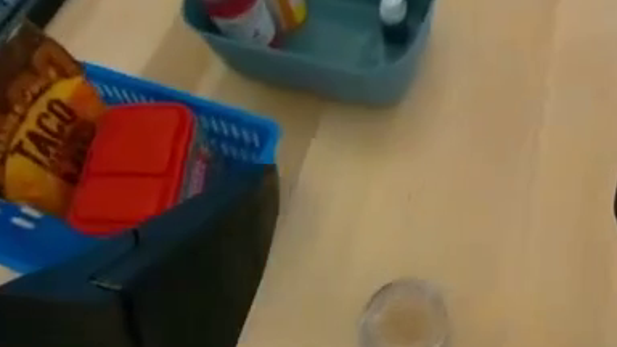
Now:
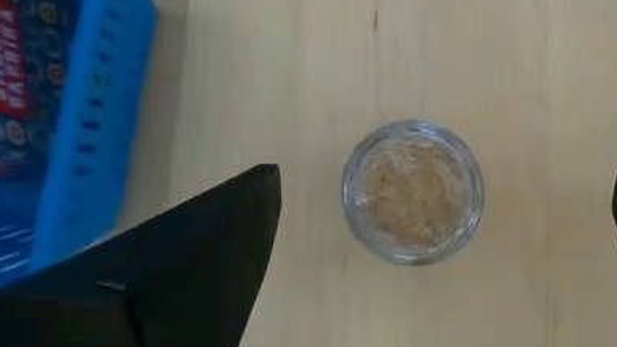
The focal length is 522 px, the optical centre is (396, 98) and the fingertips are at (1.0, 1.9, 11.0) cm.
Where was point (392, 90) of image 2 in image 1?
[409, 257]
